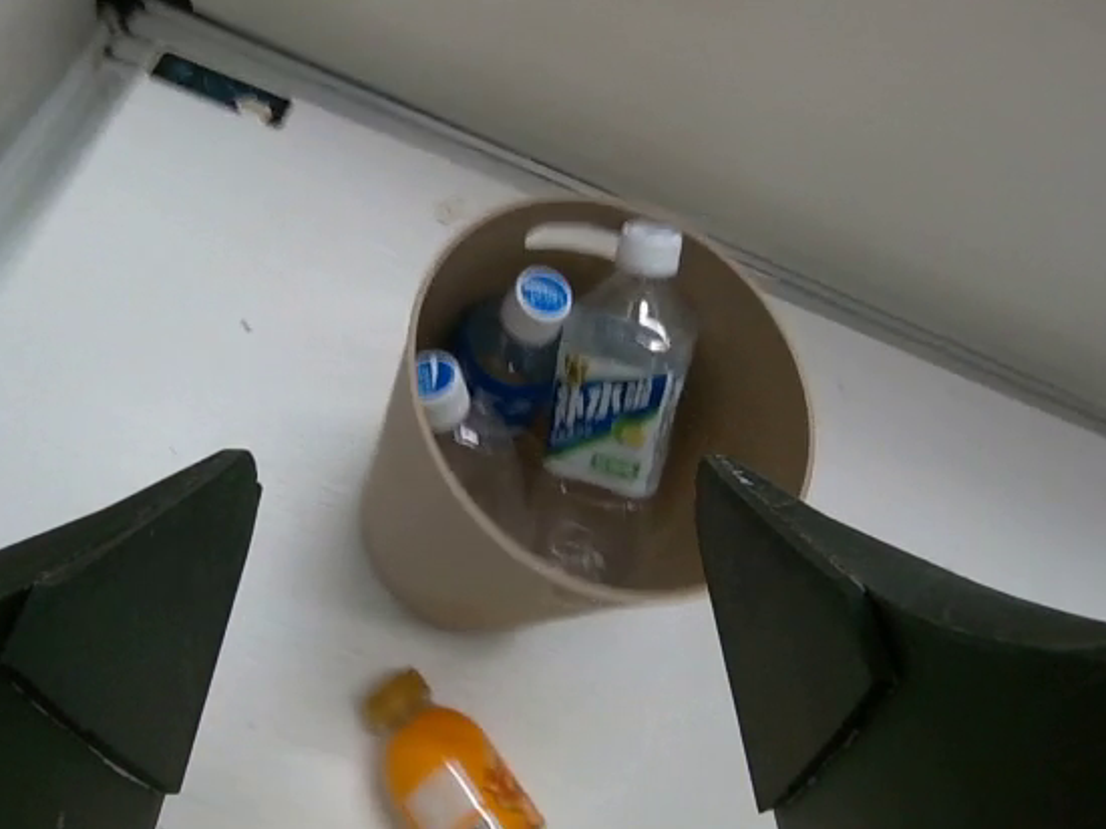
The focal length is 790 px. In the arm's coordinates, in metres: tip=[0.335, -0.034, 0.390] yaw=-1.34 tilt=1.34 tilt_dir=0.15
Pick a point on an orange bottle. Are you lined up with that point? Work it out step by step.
Orange bottle: pixel (463, 805)
Spot straight below the gripper: (284, 664)
Gap right in the image ≈ 0.097 m
Gap up in the image ≈ -0.074 m
Image right, in the arm's axes = (cos(yaw), sin(yaw)) = (cos(-1.34), sin(-1.34)) = (0.229, -0.973)
Image up, in the arm's axes = (-sin(yaw), cos(yaw)) = (0.973, 0.229)
Move = gap right × image right + gap up × image up = 0.097 × (0.229, -0.973) + (-0.074) × (0.973, 0.229) = (-0.050, -0.111) m
New position = tip + move = (0.335, -0.034) + (-0.050, -0.111) = (0.285, -0.145) m
Length of the move = √((-0.050)² + (-0.111)²) = 0.122 m
Lined up (within 0.02 m)? 0.122 ≥ 0.02, so no
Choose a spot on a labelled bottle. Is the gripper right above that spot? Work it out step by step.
Labelled bottle: pixel (628, 335)
Spot straight below the gripper: (284, 664)
Gap right in the image ≈ 0.125 m
Gap up in the image ≈ 0.134 m
Image right, in the arm's axes = (cos(yaw), sin(yaw)) = (cos(-1.34), sin(-1.34)) = (0.229, -0.973)
Image up, in the arm's axes = (-sin(yaw), cos(yaw)) = (0.973, 0.229)
Move = gap right × image right + gap up × image up = 0.125 × (0.229, -0.973) + 0.134 × (0.973, 0.229) = (0.159, -0.091) m
New position = tip + move = (0.335, -0.034) + (0.159, -0.091) = (0.494, -0.125) m
Length of the move = √(0.159² + (-0.091)²) = 0.183 m
Lined up (within 0.02 m)? 0.183 ≥ 0.02, so no
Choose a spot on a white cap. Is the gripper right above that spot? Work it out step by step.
White cap: pixel (539, 302)
Spot straight below the gripper: (284, 664)
Gap right in the image ≈ 0.083 m
Gap up in the image ≈ 0.150 m
Image right, in the arm's axes = (cos(yaw), sin(yaw)) = (cos(-1.34), sin(-1.34)) = (0.229, -0.973)
Image up, in the arm's axes = (-sin(yaw), cos(yaw)) = (0.973, 0.229)
Move = gap right × image right + gap up × image up = 0.083 × (0.229, -0.973) + 0.150 × (0.973, 0.229) = (0.165, -0.046) m
New position = tip + move = (0.335, -0.034) + (0.165, -0.046) = (0.500, -0.080) m
Length of the move = √(0.165² + (-0.046)²) = 0.171 m
Lined up (within 0.02 m)? 0.171 ≥ 0.02, so no
